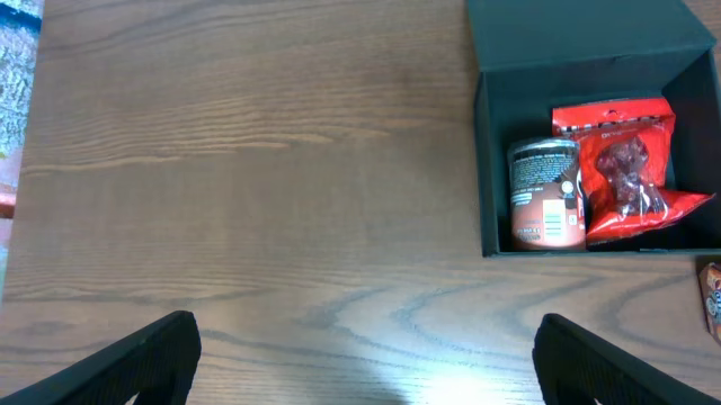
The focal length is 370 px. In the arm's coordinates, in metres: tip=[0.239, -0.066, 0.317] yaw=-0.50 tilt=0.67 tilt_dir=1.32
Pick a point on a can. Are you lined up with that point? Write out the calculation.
Can: pixel (546, 192)
Going straight down, the gripper lands at: (416, 288)
Error right in the image ≈ 0.123 m
Error up in the image ≈ 0.089 m
Image right, in the arm's axes = (cos(yaw), sin(yaw)) = (cos(-0.50), sin(-0.50)) = (0.878, -0.479)
Image up, in the arm's axes = (-sin(yaw), cos(yaw)) = (0.479, 0.878)
Move = error right × image right + error up × image up = 0.123 × (0.878, -0.479) + 0.089 × (0.479, 0.878) = (0.151, 0.019) m
Target = tip + move = (0.239, -0.066) + (0.151, 0.019) = (0.390, -0.047) m
Length of the move = √(0.151² + 0.019²) = 0.152 m
Lined up (within 0.02 m)? 0.152 ≥ 0.02, so no
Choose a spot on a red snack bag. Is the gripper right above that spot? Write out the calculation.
Red snack bag: pixel (622, 129)
Going straight down, the gripper lands at: (416, 288)
Error right in the image ≈ 0.206 m
Error up in the image ≈ 0.157 m
Image right, in the arm's axes = (cos(yaw), sin(yaw)) = (cos(-0.50), sin(-0.50)) = (0.878, -0.479)
Image up, in the arm's axes = (-sin(yaw), cos(yaw)) = (0.479, 0.878)
Move = error right × image right + error up × image up = 0.206 × (0.878, -0.479) + 0.157 × (0.479, 0.878) = (0.256, 0.039) m
Target = tip + move = (0.239, -0.066) + (0.256, 0.039) = (0.495, -0.027) m
Length of the move = √(0.256² + 0.039²) = 0.259 m
Lined up (within 0.02 m)? 0.259 ≥ 0.02, so no
